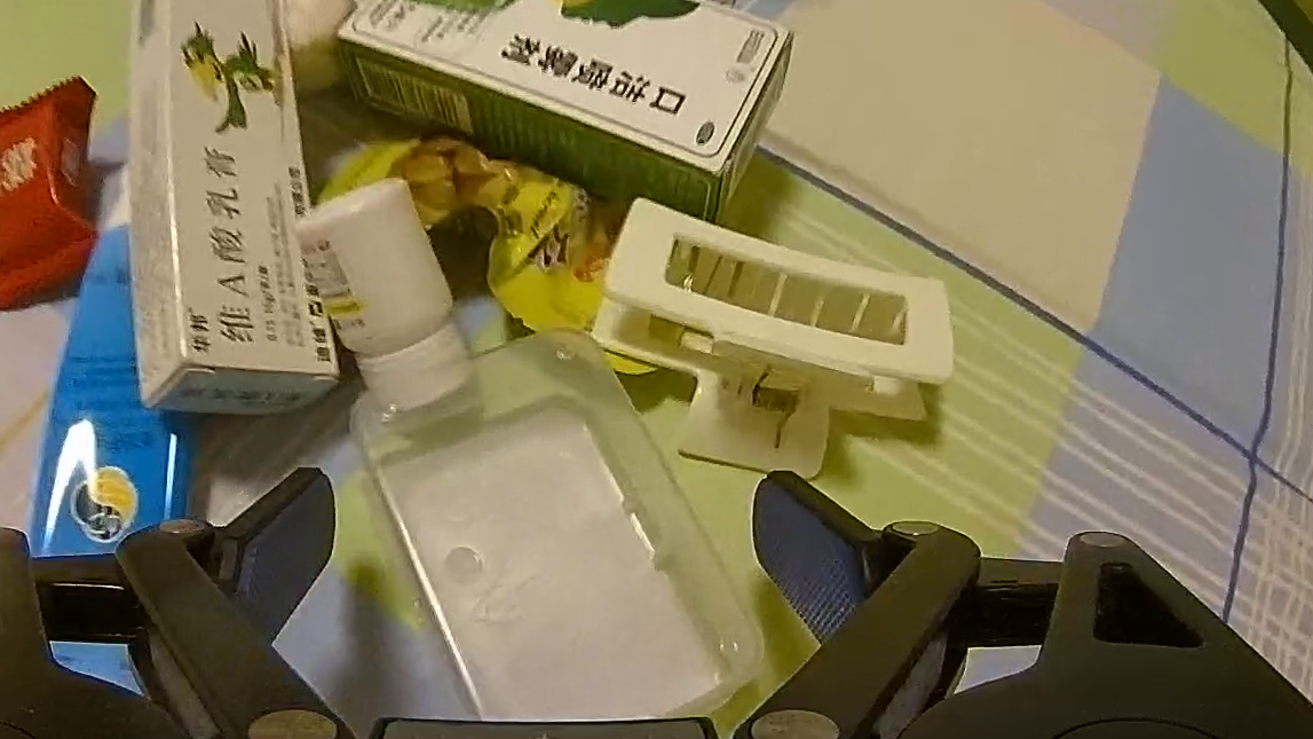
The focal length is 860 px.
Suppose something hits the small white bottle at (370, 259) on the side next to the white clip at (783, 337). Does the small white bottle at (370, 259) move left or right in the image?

Left.

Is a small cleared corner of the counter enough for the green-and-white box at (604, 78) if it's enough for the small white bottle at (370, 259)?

No.

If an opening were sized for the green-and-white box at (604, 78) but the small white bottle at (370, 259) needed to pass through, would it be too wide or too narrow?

Too wide.

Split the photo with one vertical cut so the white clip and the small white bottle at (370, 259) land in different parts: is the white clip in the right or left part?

Right.

